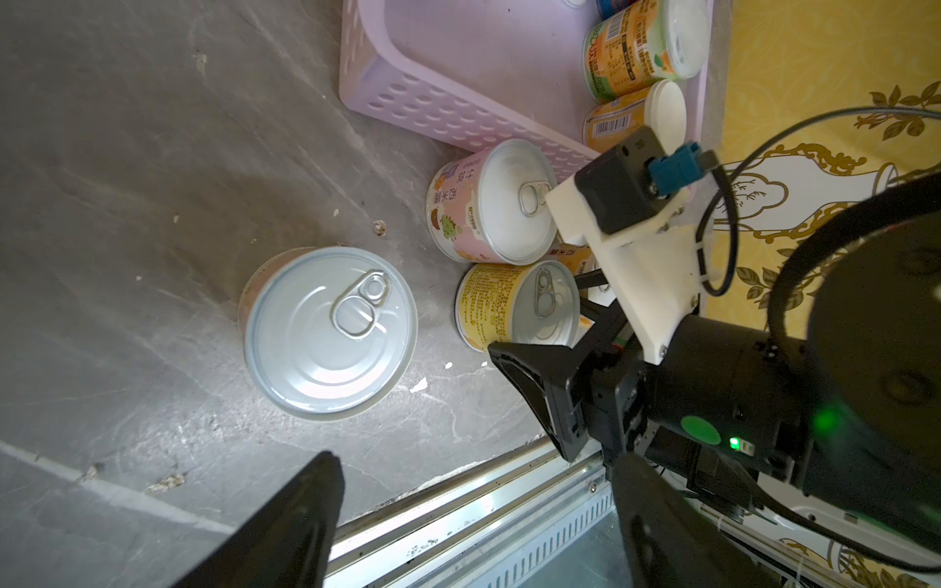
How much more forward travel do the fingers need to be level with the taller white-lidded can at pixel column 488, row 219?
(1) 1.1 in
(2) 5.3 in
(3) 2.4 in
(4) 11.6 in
(2)
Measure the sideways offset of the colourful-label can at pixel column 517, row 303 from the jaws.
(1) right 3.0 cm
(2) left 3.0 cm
(1)
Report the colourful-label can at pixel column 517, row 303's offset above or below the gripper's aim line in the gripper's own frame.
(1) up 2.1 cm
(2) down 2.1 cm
(2)
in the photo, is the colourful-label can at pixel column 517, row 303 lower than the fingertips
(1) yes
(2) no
(2)
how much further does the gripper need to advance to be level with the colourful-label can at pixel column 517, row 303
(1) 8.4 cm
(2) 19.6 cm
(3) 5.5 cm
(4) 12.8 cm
(4)
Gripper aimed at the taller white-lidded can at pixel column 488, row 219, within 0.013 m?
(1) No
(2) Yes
(1)
